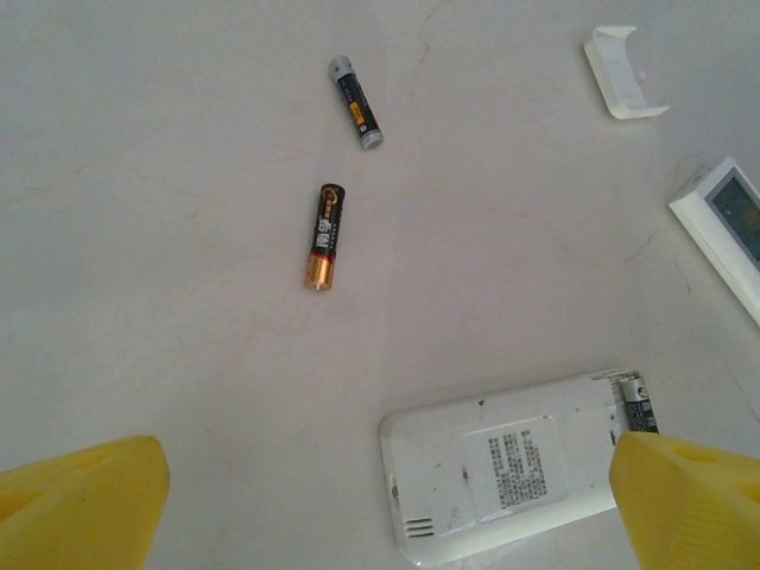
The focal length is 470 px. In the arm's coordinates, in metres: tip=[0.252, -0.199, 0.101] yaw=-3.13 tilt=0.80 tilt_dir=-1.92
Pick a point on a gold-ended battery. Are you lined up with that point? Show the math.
Gold-ended battery: at (324, 236)
Where the gripper would land if it went straight down: (308, 442)
Gap right in the image ≈ 0.002 m
Gap up in the image ≈ 0.078 m
Image right, in the arm's axes = (cos(yaw), sin(yaw)) = (cos(-3.13), sin(-3.13)) = (-1.000, -0.012)
Image up, in the arm's axes = (-sin(yaw), cos(yaw)) = (0.012, -1.000)
Move = gap right * image right + gap up * image up = 0.002 * (-1.000, -0.012) + 0.078 * (0.012, -1.000) = (-0.001, -0.078) m
New position = tip + move = (0.252, -0.199) + (-0.001, -0.078) = (0.251, -0.277) m
Length of the move = sqrt((-0.001)^2 + (-0.078)^2) = 0.078 m
Lined up (within 0.02 m)? 0.078 >= 0.02, so no
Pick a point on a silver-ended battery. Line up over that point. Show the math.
Silver-ended battery: at (355, 102)
Where the gripper would land if it went straight down: (308, 442)
Gap right in the image ≈ 0.014 m
Gap up in the image ≈ 0.142 m
Image right, in the arm's axes = (cos(yaw), sin(yaw)) = (cos(-3.13), sin(-3.13)) = (-1.000, -0.012)
Image up, in the arm's axes = (-sin(yaw), cos(yaw)) = (0.012, -1.000)
Move = gap right * image right + gap up * image up = 0.014 * (-1.000, -0.012) + 0.142 * (0.012, -1.000) = (-0.012, -0.142) m
New position = tip + move = (0.252, -0.199) + (-0.012, -0.142) = (0.240, -0.341) m
Length of the move = sqrt((-0.012)^2 + (-0.142)^2) = 0.143 m
Lined up already (within 0.02 m)? 0.143 >= 0.02, so no
